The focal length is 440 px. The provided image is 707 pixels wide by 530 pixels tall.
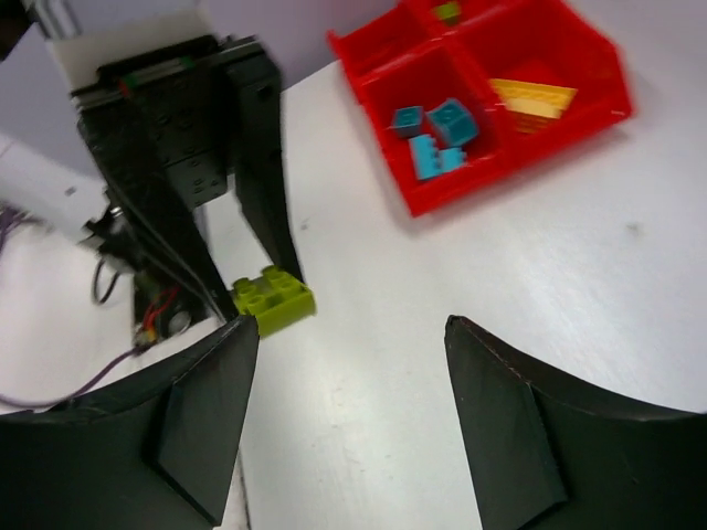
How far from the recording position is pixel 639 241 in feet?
1.274

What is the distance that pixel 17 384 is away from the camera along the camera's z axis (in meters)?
0.627

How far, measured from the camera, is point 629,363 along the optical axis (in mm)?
348

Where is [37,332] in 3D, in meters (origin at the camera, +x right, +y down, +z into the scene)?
(-0.484, 0.108, 0.666)

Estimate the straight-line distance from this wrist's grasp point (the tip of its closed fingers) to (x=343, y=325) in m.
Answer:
0.320

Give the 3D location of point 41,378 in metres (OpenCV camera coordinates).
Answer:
(-0.439, 0.164, 0.613)

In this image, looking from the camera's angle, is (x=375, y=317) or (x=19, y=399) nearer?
(x=375, y=317)

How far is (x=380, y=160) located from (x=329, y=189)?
75mm

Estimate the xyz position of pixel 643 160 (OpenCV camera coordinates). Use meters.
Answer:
(0.287, -0.100, 0.421)

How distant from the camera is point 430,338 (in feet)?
1.383

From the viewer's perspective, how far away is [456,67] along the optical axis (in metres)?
0.467

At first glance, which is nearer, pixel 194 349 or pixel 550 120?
pixel 194 349

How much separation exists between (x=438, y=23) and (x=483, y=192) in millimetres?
214

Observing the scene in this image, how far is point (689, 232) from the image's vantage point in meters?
0.376

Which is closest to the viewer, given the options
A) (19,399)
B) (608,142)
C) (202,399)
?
(202,399)

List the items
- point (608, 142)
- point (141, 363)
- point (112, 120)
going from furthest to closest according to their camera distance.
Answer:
point (141, 363)
point (608, 142)
point (112, 120)

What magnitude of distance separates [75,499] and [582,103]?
1.799ft

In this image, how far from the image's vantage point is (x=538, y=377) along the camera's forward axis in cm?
8.8

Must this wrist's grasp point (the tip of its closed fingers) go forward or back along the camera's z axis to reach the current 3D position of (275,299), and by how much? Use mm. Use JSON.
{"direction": "forward", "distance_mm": 53}

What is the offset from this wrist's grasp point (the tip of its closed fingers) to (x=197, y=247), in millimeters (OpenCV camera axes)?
(-69, -28, 48)

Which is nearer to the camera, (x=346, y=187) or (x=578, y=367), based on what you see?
(x=578, y=367)

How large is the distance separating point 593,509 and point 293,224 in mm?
518

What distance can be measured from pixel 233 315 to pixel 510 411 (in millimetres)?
153

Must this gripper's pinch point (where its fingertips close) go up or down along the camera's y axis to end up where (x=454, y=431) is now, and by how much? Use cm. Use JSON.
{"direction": "down", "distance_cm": 12.4}

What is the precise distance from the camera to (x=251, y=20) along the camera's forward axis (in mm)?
650

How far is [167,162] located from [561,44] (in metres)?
0.459

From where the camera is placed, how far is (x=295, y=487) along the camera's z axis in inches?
15.95
